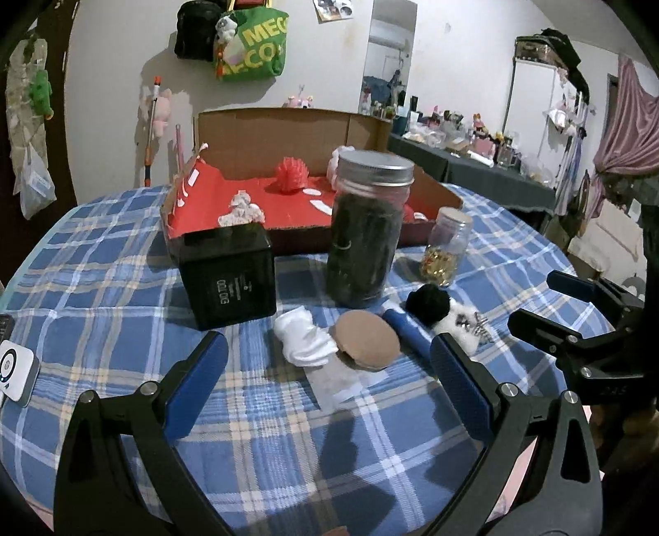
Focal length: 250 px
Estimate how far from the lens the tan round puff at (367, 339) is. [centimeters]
18 cm

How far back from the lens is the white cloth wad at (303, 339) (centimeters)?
15 cm

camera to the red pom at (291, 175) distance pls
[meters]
0.38 m

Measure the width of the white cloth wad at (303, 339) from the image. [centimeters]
3 cm

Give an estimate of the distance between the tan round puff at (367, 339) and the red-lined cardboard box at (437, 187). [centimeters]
27 cm

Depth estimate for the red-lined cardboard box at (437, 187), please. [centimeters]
34 cm

